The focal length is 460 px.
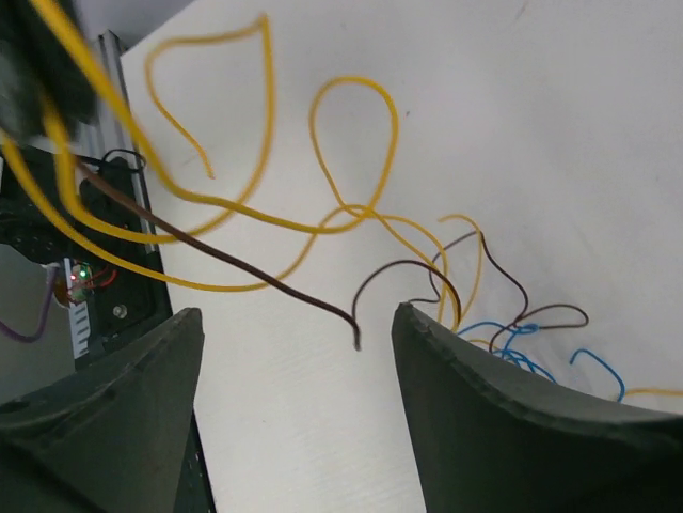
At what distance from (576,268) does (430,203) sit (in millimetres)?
109

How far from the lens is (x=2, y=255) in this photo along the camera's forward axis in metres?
0.541

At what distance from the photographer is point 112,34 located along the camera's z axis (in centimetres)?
58.2

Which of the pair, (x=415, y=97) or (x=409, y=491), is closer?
(x=409, y=491)

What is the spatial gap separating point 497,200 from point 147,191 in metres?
0.347

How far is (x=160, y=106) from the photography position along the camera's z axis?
0.500 meters

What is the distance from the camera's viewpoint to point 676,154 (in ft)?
1.014

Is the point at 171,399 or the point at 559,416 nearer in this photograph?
the point at 559,416

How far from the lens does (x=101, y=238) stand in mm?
445

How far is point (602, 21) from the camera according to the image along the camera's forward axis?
348mm

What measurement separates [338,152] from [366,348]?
0.169 metres

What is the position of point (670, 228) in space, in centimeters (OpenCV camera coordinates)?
(20.2, -1.7, 29.9)

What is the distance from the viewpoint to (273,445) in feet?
1.162

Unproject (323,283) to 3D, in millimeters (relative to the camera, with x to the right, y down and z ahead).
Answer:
(-16, 22, 373)

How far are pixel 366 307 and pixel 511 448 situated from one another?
0.941 ft

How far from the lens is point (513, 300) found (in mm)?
320

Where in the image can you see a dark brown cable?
[222, 254]

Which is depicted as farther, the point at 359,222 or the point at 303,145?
the point at 303,145
